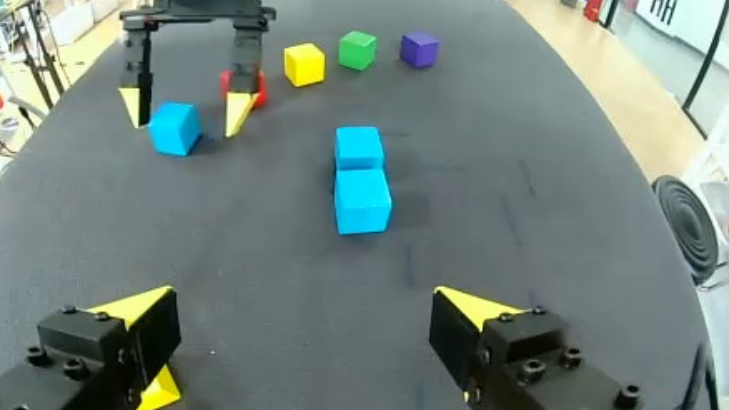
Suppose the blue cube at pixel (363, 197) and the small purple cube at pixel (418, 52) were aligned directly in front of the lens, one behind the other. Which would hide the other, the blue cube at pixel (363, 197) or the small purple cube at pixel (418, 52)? The blue cube.
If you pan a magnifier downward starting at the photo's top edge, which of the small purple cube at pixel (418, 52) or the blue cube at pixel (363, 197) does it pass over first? The small purple cube.
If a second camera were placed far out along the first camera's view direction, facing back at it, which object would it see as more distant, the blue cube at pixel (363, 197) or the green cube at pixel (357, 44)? The blue cube.
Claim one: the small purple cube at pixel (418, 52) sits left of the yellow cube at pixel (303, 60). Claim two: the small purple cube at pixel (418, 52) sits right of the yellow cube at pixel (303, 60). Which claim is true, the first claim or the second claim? The second claim.
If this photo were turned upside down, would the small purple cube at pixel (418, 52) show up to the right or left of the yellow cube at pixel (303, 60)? Left.
